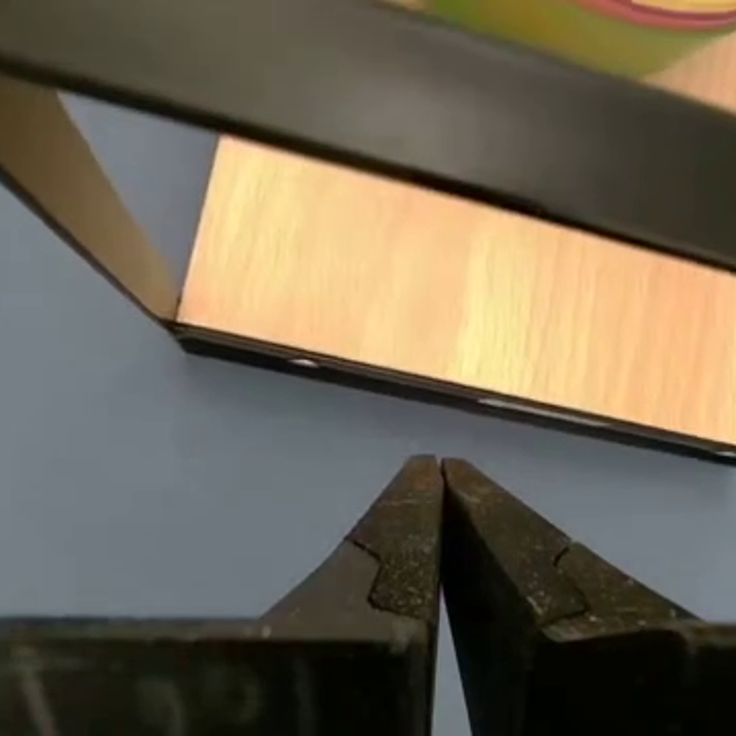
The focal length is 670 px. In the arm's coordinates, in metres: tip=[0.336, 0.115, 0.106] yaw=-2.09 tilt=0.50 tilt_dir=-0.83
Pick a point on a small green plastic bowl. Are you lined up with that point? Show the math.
Small green plastic bowl: pixel (626, 37)
Spot straight below the gripper: (349, 473)
Offset right in the picture ≈ 0.057 m
Offset up in the picture ≈ 0.108 m
Picture right, in the arm's axes = (cos(yaw), sin(yaw)) = (cos(-2.09), sin(-2.09)) = (-0.496, -0.868)
Picture up, in the arm's axes = (-sin(yaw), cos(yaw)) = (0.868, -0.496)
Move = offset right * picture right + offset up * picture up = 0.057 * (-0.496, -0.868) + 0.108 * (0.868, -0.496) = (0.065, -0.103) m
Target = tip + move = (0.336, 0.115) + (0.065, -0.103) = (0.401, 0.012) m
Length of the move = sqrt(0.065^2 + (-0.103)^2) = 0.122 m
Lined up (within 0.02 m)? 0.122 >= 0.02, so no
